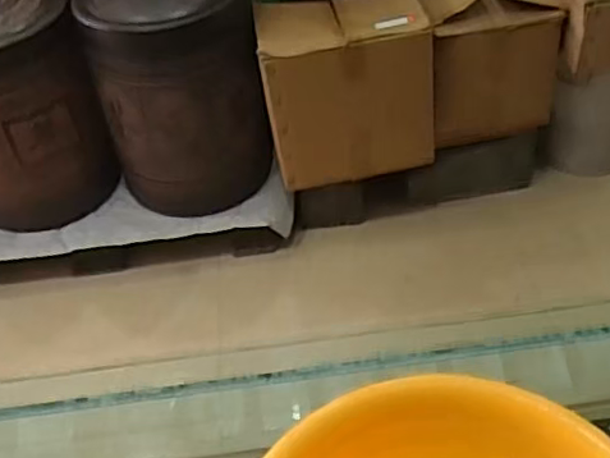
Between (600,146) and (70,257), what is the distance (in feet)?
4.847

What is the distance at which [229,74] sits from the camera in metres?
1.703

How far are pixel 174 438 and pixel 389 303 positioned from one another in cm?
115.8

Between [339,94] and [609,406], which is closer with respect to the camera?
[609,406]

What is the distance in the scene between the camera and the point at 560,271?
6.161 feet

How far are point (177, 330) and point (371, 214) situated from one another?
59.8cm

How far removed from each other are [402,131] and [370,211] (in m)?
0.285

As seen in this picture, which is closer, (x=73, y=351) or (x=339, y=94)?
(x=339, y=94)

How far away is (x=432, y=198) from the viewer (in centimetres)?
201.4

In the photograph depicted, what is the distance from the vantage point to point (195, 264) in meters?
1.895

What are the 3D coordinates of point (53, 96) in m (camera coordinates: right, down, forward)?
(-0.569, -0.301, 1.687)

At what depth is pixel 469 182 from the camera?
199.6 centimetres

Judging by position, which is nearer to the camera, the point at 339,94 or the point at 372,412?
the point at 372,412

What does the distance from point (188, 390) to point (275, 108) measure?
107.7 cm

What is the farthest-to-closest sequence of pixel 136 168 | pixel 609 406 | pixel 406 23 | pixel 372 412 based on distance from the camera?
pixel 136 168 > pixel 406 23 > pixel 609 406 > pixel 372 412

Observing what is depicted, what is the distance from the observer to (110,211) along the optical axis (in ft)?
6.403

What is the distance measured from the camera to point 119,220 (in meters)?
1.932

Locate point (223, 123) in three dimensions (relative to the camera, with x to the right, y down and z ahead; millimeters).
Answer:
(-192, -251, 1747)

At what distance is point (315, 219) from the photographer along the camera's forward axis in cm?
196.3

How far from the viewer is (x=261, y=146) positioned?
1.829 m

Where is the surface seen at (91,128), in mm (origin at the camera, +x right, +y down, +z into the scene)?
(-519, -245, 1812)

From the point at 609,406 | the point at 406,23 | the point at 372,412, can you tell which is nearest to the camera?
the point at 372,412

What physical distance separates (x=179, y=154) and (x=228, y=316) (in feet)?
1.390
